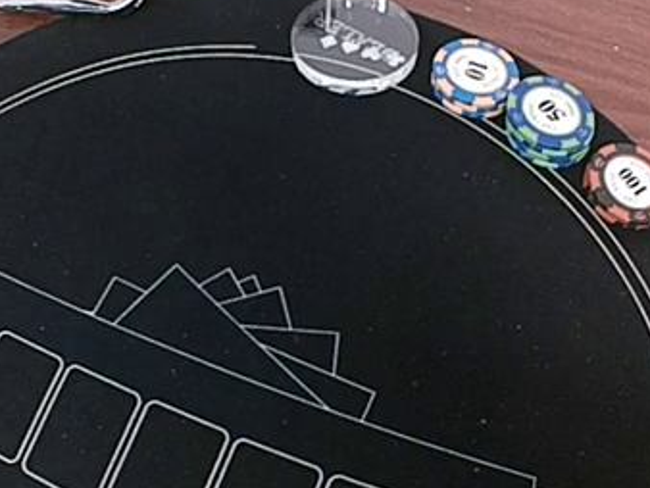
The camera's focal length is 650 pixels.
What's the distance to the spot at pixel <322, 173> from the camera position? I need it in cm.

~27.0 cm

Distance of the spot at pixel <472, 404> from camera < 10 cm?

no

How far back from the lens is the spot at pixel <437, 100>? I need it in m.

~0.286 m

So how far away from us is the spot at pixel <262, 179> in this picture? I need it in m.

~0.269 m

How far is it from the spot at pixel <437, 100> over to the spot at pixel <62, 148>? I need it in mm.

~172 mm

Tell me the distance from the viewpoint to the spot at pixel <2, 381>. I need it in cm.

~23.1 cm

